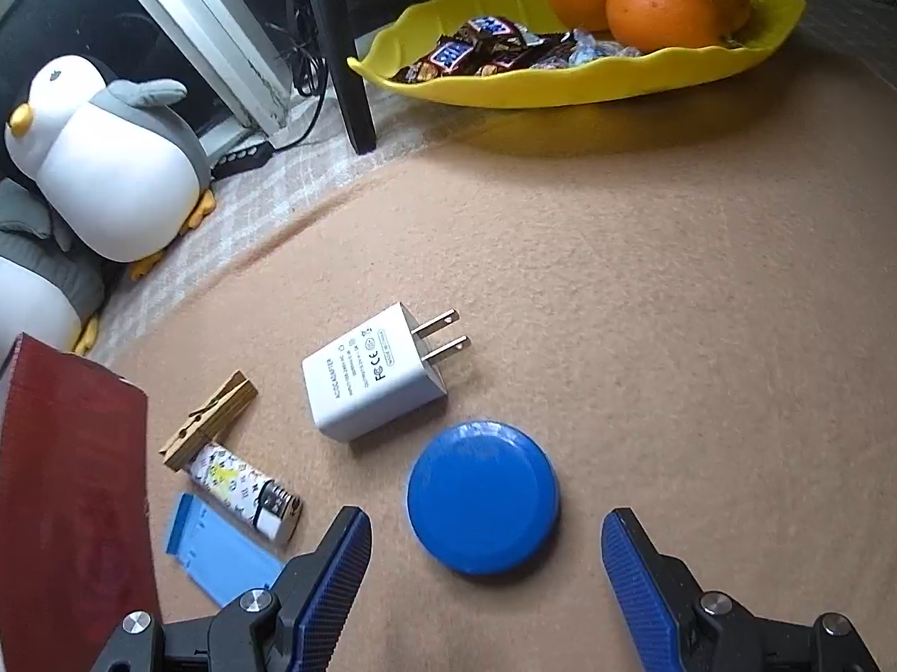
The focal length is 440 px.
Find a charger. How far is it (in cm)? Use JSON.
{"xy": [377, 371], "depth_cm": 15.1}
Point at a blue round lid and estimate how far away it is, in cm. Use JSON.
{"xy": [480, 486], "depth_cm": 13.8}
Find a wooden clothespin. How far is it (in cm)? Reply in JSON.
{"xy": [227, 403], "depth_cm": 18.2}
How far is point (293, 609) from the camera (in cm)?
7.2
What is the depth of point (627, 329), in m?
0.156
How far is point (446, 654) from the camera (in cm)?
13.5
